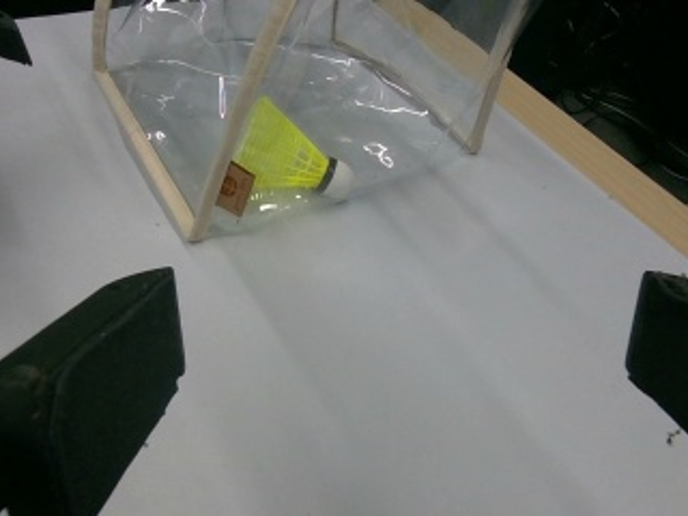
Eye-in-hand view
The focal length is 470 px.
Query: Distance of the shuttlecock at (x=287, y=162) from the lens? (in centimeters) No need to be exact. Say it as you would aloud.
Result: Thirty centimetres.
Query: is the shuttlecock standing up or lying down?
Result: lying on its side
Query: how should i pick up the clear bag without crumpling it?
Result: lift it gently by the beige edging
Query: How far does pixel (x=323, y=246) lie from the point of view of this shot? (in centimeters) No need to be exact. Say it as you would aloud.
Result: Thirty-one centimetres.
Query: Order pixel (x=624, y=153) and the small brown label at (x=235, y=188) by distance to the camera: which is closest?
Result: The small brown label at (x=235, y=188).
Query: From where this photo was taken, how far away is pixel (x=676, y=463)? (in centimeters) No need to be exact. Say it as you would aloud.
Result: Twenty-five centimetres.
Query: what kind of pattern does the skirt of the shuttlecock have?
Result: it has a mesh pattern of ribs with small open gaps.
